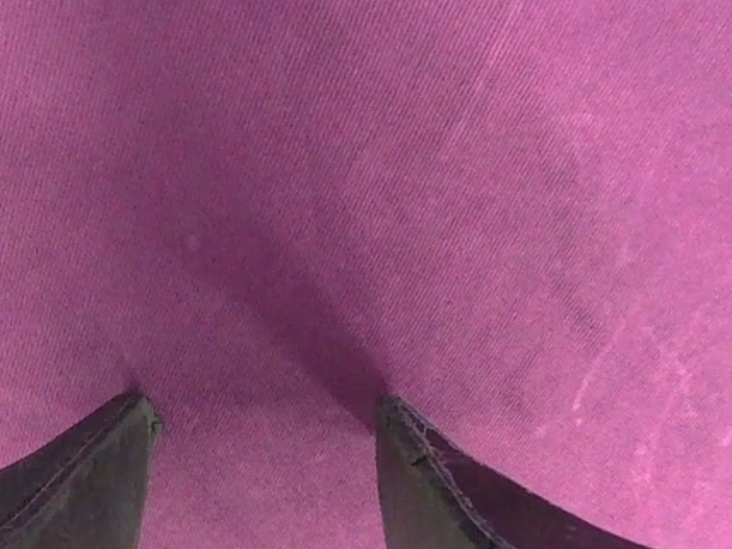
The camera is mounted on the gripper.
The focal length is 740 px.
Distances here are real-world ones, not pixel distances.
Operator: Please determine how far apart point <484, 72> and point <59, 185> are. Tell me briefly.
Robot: The distance is about 7 cm.
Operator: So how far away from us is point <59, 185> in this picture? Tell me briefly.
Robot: Roughly 12 cm from the viewpoint.
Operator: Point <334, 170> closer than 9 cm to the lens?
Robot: no
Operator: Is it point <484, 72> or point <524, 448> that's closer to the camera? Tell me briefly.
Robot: Should be point <484, 72>.
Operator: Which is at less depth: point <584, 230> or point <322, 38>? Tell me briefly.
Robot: Point <322, 38> is closer.
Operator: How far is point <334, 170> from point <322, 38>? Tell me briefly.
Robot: About 2 cm, straight-line.
